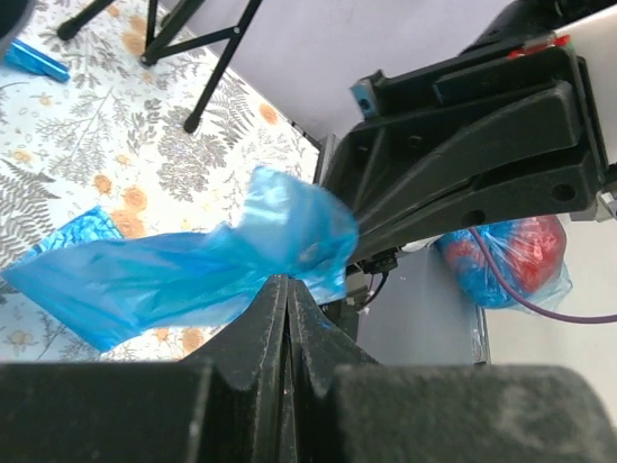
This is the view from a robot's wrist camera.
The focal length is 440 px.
Check: pixel [445, 151] nearer than 8cm to camera? Reply YES or NO.
=> NO
I need the depth offset of pixel [280, 90] relative to pixel [170, 179], please. Report lengths in centimetres.
=> 25.5cm
Distance from pixel [534, 357] to pixel [170, 179] (centimetres)?
=> 232.4cm
